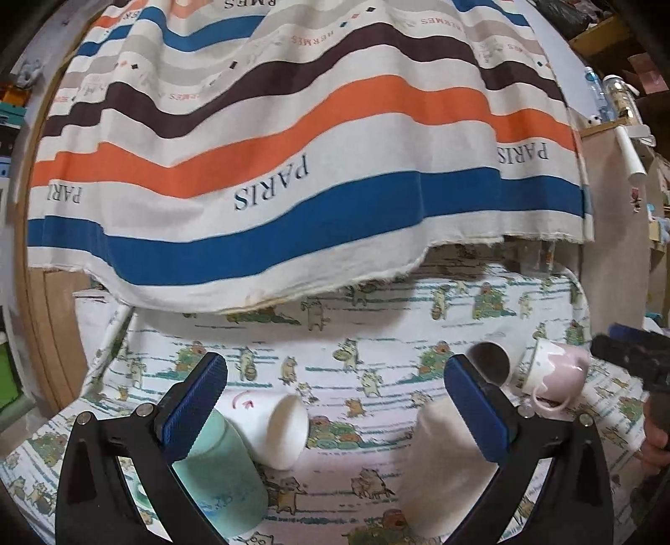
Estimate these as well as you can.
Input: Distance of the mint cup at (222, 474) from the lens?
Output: Depth: 120 mm.
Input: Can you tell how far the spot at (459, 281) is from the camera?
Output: It's 388 mm away.
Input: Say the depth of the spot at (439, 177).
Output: Roughly 334 mm.
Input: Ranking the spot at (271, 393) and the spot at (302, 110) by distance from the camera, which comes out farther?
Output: That's the spot at (302, 110).
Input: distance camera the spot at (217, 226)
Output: Depth: 321 mm.
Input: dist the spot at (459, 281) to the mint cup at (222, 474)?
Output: I get 407 mm.
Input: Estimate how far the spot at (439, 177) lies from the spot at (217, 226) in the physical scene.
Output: roughly 324 mm
